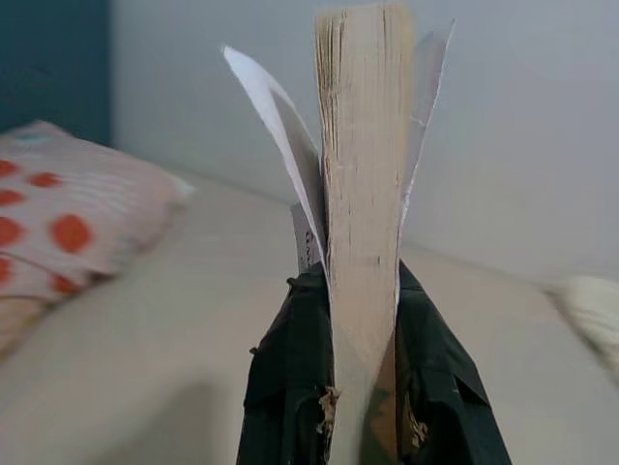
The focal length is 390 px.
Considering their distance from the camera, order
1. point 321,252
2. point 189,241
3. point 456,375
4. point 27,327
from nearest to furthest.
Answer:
point 456,375 < point 321,252 < point 27,327 < point 189,241

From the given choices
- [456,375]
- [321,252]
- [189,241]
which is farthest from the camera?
[189,241]

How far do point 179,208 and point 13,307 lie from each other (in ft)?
1.453

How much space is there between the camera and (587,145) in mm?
848

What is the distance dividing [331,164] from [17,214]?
0.609 meters

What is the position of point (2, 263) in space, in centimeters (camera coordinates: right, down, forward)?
(-38.5, 4.5, 49.0)

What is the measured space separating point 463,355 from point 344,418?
2.6 cm

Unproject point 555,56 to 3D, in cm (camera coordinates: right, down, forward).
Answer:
(51.3, -35.5, 81.2)

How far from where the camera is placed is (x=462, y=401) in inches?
2.43

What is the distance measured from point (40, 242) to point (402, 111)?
59.4cm

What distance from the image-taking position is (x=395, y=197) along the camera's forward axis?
3.40 inches

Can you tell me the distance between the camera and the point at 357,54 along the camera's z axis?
0.305 feet

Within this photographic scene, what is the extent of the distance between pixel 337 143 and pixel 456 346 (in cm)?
5.0

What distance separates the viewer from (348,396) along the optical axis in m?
0.077

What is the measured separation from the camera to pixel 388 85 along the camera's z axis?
0.303 feet

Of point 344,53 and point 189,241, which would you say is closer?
point 344,53

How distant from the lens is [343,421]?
0.250ft

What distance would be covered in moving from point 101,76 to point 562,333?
122.2 cm

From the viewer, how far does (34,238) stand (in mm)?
533

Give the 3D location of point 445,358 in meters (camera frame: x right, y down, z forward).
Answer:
(0.023, 0.022, 0.067)

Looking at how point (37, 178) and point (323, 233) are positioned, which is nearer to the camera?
point (323, 233)

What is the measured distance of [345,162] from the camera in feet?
0.294

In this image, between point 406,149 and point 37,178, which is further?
point 37,178
